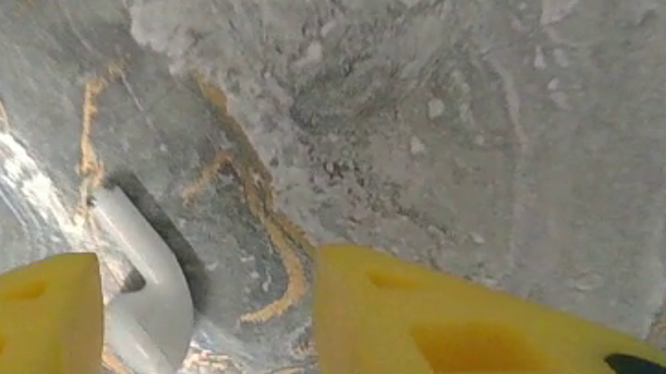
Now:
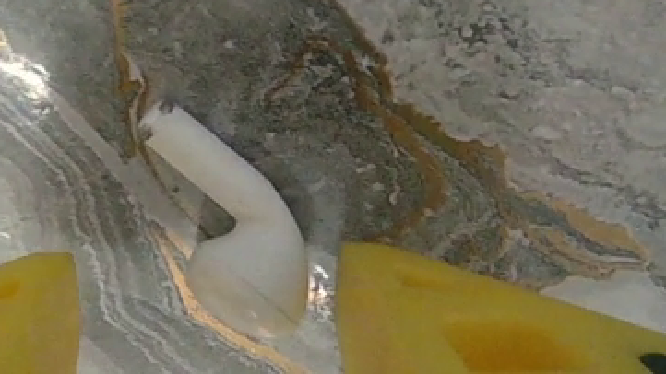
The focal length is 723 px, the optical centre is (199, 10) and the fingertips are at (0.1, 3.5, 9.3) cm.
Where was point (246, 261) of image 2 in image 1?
[150, 317]
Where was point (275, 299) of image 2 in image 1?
[168, 353]
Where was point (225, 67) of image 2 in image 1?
[157, 164]
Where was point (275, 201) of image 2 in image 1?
[178, 273]
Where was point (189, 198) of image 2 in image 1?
[115, 260]
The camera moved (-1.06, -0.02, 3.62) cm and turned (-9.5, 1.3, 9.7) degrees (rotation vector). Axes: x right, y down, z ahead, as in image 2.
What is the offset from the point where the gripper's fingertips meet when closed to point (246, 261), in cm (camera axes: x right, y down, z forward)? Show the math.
Same point in image 1: (150, 317)
Lens distortion: small
With the camera's turn undone = (150, 317) rotated by (9.5, -1.3, -9.7) degrees = (177, 189)
Shift in y = 189 - 261 = -72 px
Pixels from centre = 189 - 10 = 179 px
Depth = (focal length * move down - pixels from centre * move ahead) / shift = (723 * (-0.02) - 179 * 3.62) / (-72) = (-14.46 - 647.98) / (-72) = -662.44 / (-72) = 9.2 cm
Right of the camera = (x - centre x) * depth / focal length = (246 - 199) * 9.2 / 723 = 0.6 cm
Down from the camera = (y - centre y) * depth / focal length = (261 - 10) * 9.2 / 723 = 3.2 cm
Offset = (right, down, depth) - fingertips = (0.6, 3.2, 9.2) - (0.1, 3.5, 9.3) = (0.5, -0.3, -0.1) cm
Would closing now pinch that exact spot? yes
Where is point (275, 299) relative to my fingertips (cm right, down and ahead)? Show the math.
Same point in image 1: (168, 353)
Lens distortion: small
With the camera's turn undone = (168, 353) rotated by (9.5, -1.3, -9.7) degrees = (199, 218)
Shift in y = 218 - 299 = -81 px
Pixels from centre = 218 - 10 = 208 px
Depth = (focal length * move down - pixels from centre * move ahead) / shift = (723 * (-0.02) - 208 * 3.62) / (-81) = (-14.46 - 752.96) / (-81) = -767.42 / (-81) = 9.5 cm
Right of the camera = (x - centre x) * depth / focal length = (275 - 199) * 9.5 / 723 = 1.0 cm
Down from the camera = (y - centre y) * depth / focal length = (299 - 10) * 9.5 / 723 = 3.8 cm
Offset = (right, down, depth) - fingertips = (1.0, 3.8, 9.5) - (0.1, 3.5, 9.3) = (0.9, 0.3, 0.2) cm
Would closing now pinch that exact spot? yes
